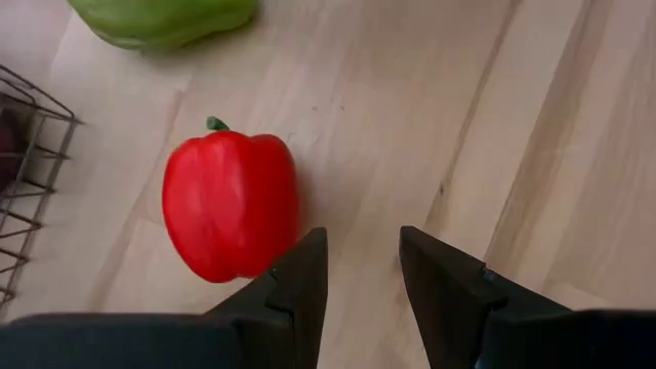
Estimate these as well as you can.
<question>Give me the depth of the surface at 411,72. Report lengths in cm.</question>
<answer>22.9 centimeters</answer>
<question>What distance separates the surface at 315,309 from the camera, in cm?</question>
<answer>8.8 centimeters</answer>
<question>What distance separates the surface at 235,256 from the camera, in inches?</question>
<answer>6.5 inches</answer>
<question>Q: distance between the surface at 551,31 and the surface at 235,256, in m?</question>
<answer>0.256 meters</answer>
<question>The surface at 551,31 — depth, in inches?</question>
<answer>9.0 inches</answer>
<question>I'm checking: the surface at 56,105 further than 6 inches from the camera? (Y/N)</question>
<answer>Y</answer>
